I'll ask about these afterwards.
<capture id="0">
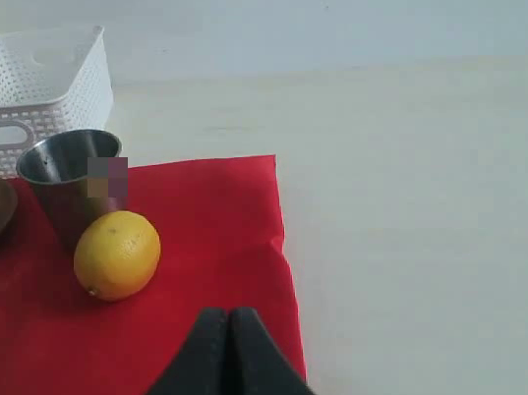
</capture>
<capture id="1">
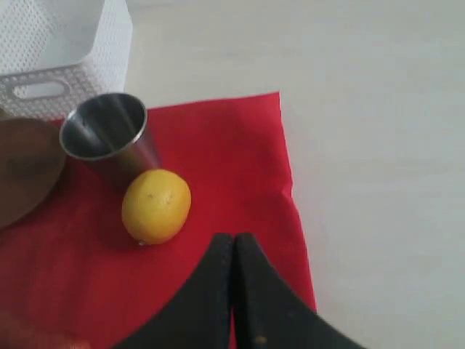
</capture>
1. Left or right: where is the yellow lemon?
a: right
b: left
b
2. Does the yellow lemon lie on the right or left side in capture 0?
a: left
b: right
a
